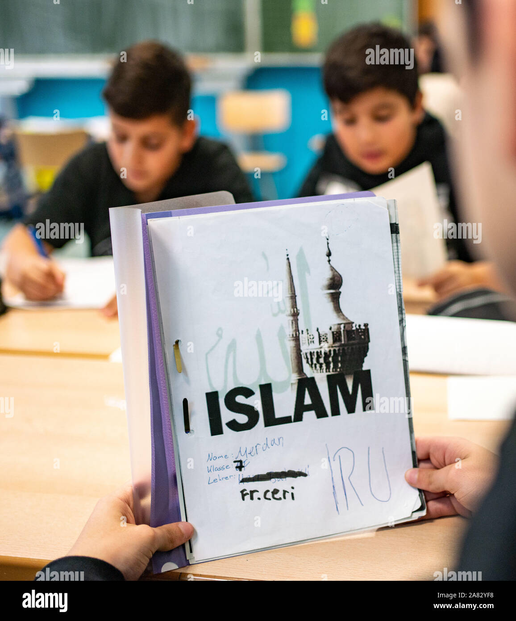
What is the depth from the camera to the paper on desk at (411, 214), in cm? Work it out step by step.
Opposite edges: (400, 175), (435, 272)
Actual size across the line of sight ≈ 25.0 cm
Size in the image = sqrt((435 - 400)^2 + (272 - 175)^2) = 103 px
Focal length ≈ 610 px
Depth = focal length * actual size / size in the image = 610 * 25.0 / 103 = 148.1 cm
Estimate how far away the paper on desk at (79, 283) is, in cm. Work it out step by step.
Opposite edges: (4, 286), (116, 287)
Actual size across the line of sight ≈ 28.7 cm
Size in the image = sqrt((116 - 4)^2 + (287 - 286)^2) = 112 px
Depth = focal length * actual size / size in the image = 610 * 28.7 / 112 = 156.3 cm
